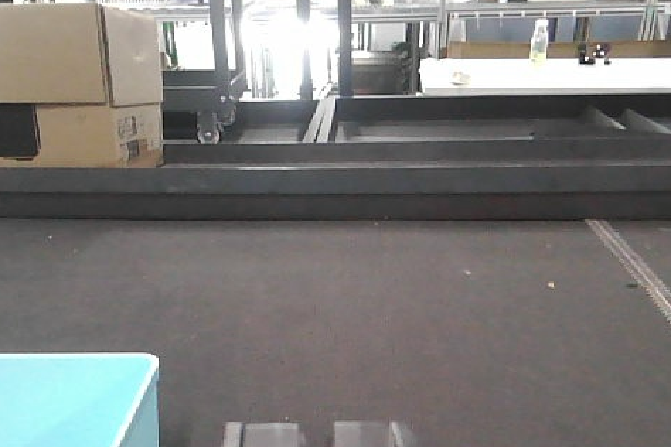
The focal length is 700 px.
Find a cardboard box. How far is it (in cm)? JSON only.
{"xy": [19, 85], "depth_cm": 96.4}
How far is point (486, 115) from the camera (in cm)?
183.0
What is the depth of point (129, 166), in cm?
104.8
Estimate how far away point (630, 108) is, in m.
1.765
